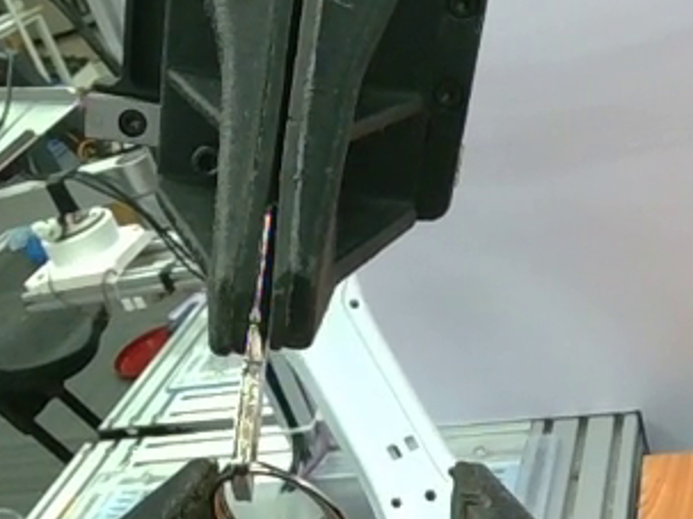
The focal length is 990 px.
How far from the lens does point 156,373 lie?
1163 mm

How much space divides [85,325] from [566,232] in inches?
54.40

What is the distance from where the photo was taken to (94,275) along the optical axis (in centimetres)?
140.8

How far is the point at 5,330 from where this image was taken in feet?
6.47

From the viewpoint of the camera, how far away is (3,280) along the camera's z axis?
12.460 feet

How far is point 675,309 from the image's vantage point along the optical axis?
0.74 meters

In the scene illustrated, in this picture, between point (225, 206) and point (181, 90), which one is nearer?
point (225, 206)

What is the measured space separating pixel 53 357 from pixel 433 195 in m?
1.75

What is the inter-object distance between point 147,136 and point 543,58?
514 mm

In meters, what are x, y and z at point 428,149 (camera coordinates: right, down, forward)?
(0.017, -0.022, 0.202)

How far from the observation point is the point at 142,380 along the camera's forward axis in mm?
1157

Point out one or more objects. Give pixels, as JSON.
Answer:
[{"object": "slim silver key", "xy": [250, 387]}, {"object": "ring", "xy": [273, 501]}]

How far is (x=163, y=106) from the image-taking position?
197 mm

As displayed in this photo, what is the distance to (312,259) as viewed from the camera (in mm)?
132

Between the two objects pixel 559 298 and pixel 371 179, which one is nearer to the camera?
pixel 371 179

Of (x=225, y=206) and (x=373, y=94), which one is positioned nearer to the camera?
(x=225, y=206)

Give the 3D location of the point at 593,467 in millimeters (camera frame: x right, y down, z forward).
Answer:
(194, 163, 754)

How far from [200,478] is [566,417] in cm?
72.8
